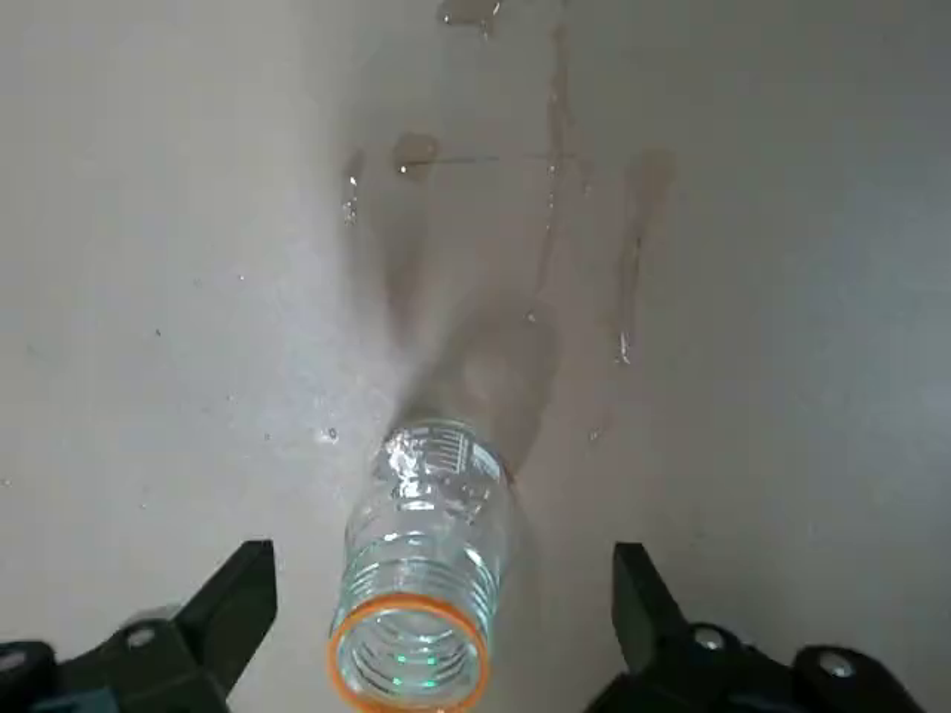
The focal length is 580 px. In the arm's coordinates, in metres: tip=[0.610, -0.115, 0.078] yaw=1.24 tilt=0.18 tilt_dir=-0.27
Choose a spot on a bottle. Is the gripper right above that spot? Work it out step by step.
Bottle: pixel (424, 594)
Going straight down, the gripper lands at: (458, 434)
Gap right in the picture ≈ -0.006 m
Gap up in the picture ≈ -0.007 m
Picture right, in the arm's axes = (cos(yaw), sin(yaw)) = (cos(1.24), sin(1.24)) = (0.325, 0.946)
Picture up, in the arm's axes = (-sin(yaw), cos(yaw)) = (-0.946, 0.325)
Move = gap right * picture right + gap up * picture up = -0.006 * (0.325, 0.946) + (-0.007) * (-0.946, 0.325) = (0.005, -0.008) m
Target = tip + move = (0.610, -0.115) + (0.005, -0.008) = (0.615, -0.123) m
Distance to move = sqrt(0.005^2 + (-0.008)^2) = 0.009 m
Lined up (within 0.02 m)? 0.009 < 0.02, so yes
